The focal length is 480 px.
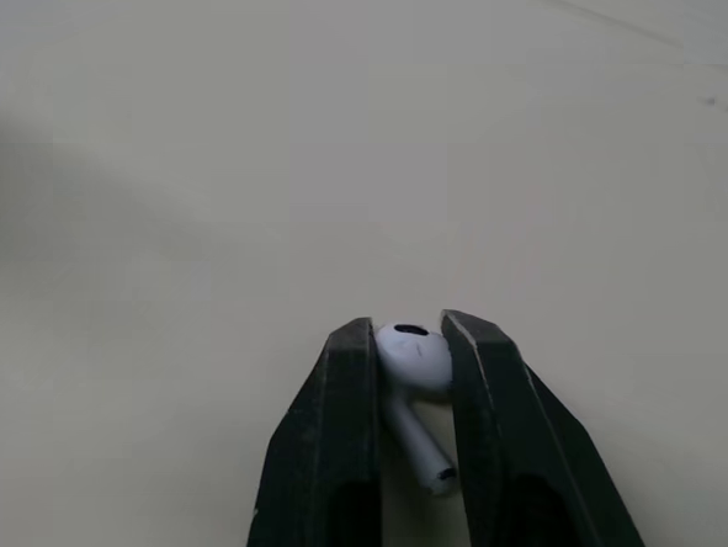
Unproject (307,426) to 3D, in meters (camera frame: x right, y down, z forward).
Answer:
(-0.008, 0.021, 0.067)

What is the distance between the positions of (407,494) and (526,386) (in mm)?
32

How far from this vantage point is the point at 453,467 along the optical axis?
0.081 meters

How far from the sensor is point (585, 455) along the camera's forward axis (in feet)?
0.205

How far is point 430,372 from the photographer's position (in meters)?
0.085

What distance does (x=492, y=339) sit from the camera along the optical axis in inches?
3.03

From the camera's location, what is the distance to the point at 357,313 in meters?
0.105

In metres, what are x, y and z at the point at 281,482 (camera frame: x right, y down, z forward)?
(-0.011, 0.027, 0.061)

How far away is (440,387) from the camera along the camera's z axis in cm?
8.6

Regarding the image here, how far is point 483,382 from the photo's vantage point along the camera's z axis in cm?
6.9

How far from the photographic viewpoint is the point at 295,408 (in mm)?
70

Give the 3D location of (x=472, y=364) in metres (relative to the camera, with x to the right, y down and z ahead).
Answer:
(0.017, 0.014, 0.075)

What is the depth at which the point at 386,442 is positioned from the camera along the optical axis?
8.6cm
